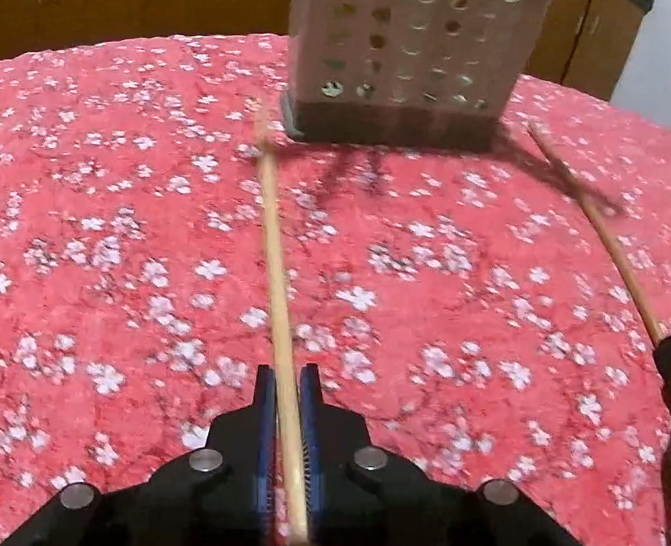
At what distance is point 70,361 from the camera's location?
0.119 metres

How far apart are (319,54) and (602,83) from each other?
1.983m

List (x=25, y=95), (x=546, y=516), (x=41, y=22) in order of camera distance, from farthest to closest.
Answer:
(x=41, y=22) → (x=25, y=95) → (x=546, y=516)

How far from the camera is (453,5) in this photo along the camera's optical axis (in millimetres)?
164

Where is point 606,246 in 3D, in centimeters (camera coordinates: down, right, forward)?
(-1.5, 16.3, 21.1)

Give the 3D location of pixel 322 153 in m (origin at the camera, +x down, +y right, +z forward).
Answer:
(-0.062, -0.006, 0.212)

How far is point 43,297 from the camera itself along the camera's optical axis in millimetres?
131

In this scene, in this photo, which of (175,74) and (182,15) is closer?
(175,74)

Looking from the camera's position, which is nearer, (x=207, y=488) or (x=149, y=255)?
(x=207, y=488)

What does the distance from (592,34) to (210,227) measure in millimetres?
1881

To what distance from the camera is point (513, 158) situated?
245mm

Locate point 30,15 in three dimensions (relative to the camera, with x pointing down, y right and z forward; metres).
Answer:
(-0.821, -0.925, 0.859)

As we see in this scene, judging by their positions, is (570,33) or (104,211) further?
(570,33)

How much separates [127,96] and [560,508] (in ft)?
1.009

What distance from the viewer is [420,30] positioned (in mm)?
175

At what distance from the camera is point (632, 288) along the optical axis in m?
0.189

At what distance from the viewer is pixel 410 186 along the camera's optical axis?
204mm

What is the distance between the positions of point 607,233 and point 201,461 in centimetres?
24.5

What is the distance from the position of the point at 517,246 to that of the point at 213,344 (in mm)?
146

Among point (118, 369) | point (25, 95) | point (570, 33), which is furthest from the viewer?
point (570, 33)

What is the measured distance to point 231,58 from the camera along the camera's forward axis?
10.74 inches

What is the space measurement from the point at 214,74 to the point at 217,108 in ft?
0.159

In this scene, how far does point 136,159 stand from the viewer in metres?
0.188
